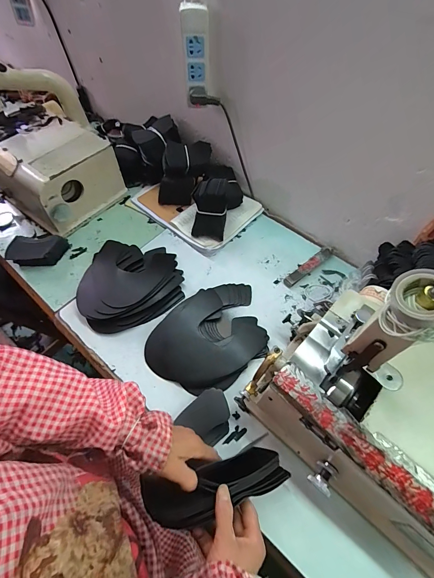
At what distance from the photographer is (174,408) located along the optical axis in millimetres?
526

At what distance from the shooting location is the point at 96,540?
273 millimetres

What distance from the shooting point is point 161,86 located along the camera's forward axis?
3.202 ft

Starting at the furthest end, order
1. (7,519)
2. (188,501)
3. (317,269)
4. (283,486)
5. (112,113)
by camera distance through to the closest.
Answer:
(112,113) → (317,269) → (283,486) → (188,501) → (7,519)

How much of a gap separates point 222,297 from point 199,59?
472 mm

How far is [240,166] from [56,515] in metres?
0.736

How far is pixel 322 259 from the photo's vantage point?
0.695 meters

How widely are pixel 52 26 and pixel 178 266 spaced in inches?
30.67

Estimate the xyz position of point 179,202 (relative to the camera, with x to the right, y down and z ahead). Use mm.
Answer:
(-100, -231, 793)

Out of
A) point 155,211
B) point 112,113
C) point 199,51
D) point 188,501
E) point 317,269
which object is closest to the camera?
point 188,501

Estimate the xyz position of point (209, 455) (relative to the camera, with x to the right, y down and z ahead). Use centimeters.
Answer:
(-1.0, 23.1, 41.1)

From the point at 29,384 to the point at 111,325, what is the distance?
0.889 ft

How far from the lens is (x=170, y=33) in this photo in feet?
2.534

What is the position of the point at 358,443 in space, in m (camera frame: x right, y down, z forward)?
(0.180, 0.197, 0.377)

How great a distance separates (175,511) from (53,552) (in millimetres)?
180

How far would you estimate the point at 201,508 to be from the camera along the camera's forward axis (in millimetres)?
383

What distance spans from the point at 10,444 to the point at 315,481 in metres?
0.403

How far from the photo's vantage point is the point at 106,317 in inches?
23.57

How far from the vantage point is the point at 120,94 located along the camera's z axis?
1.001m

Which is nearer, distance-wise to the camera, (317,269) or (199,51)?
(199,51)

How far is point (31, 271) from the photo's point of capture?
693 millimetres

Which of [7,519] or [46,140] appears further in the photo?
[46,140]
